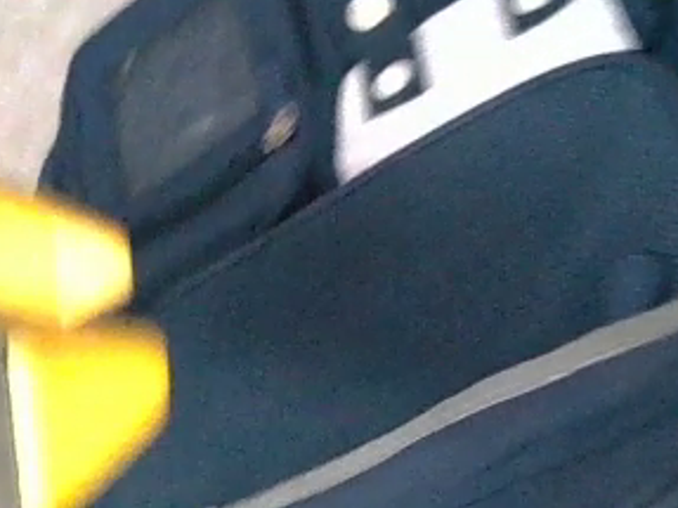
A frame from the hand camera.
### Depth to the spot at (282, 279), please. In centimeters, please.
31.7 cm

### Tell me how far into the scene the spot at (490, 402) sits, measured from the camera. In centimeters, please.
23.4 cm

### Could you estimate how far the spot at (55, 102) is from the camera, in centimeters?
61.5 cm

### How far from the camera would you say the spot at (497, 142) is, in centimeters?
28.9 cm

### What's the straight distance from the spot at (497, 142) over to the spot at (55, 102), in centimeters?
40.2 cm

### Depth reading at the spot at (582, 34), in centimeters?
30.1 cm

